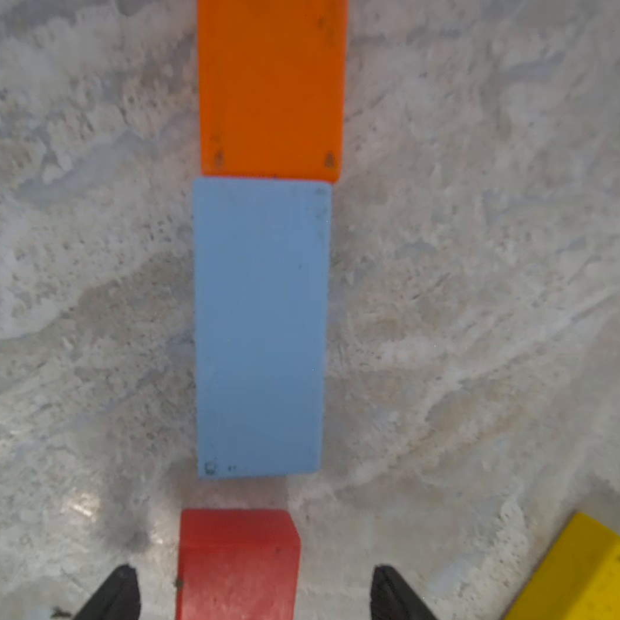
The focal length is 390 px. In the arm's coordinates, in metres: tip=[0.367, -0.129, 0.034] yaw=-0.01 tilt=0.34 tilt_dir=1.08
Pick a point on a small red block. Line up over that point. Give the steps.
Small red block: pixel (237, 609)
Going straight down, the gripper lands at: (257, 578)
Error right in the image ≈ -0.005 m
Error up in the image ≈ -0.008 m
Image right, in the arm's axes = (cos(yaw), sin(yaw)) = (cos(-0.01), sin(-0.01)) = (1.000, -0.010)
Image up, in the arm's axes = (-sin(yaw), cos(yaw)) = (0.010, 1.000)
Move = error right * image right + error up * image up = -0.005 * (1.000, -0.010) + (-0.008) * (0.010, 1.000) = (-0.005, -0.008) m
Target = tip + move = (0.367, -0.129) + (-0.005, -0.008) = (0.362, -0.137) m
Length of the move = sqrt((-0.005)^2 + (-0.008)^2) = 0.009 m
Lined up to begin with (within 0.02 m)? 0.009 < 0.02, so yes
